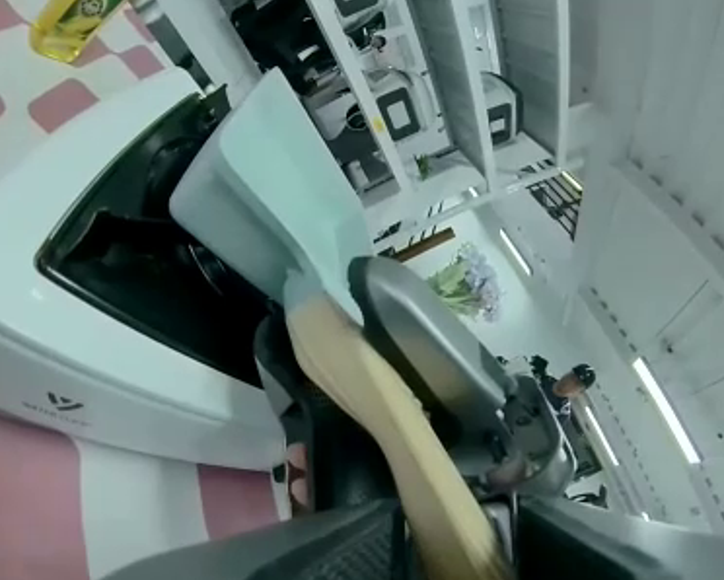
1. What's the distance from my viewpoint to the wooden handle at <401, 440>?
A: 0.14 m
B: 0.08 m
B
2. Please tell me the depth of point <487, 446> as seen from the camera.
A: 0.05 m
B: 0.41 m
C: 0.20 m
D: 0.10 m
D
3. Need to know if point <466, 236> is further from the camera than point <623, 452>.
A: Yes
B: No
A
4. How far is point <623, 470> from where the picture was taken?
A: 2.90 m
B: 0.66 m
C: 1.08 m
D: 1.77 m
A
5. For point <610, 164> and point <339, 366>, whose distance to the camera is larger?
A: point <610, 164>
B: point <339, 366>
A
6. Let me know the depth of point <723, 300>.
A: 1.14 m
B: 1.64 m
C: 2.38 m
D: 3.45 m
A
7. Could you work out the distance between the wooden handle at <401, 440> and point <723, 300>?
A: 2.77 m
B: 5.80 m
A
